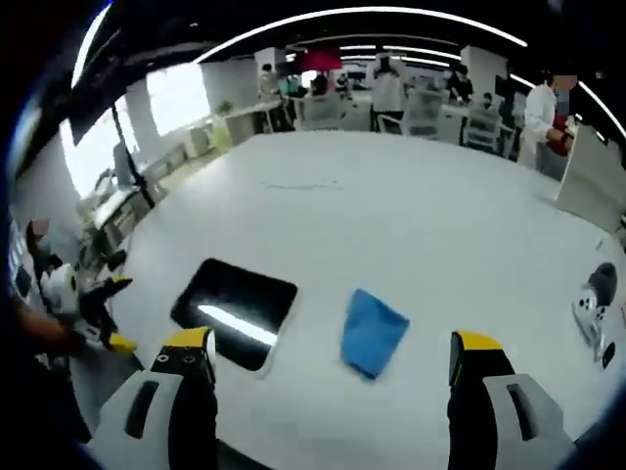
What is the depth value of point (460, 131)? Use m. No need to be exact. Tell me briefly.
The depth of point (460, 131) is 2.17 m.
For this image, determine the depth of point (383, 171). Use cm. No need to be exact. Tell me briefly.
The camera is separated from point (383, 171) by 59 cm.
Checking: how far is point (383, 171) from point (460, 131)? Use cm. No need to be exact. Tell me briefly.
The distance from point (383, 171) to point (460, 131) is 271 cm.
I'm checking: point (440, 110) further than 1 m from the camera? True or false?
True
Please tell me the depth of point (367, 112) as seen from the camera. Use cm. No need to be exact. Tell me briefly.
The distance from the camera to point (367, 112) is 234 cm.
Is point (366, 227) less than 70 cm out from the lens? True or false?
True
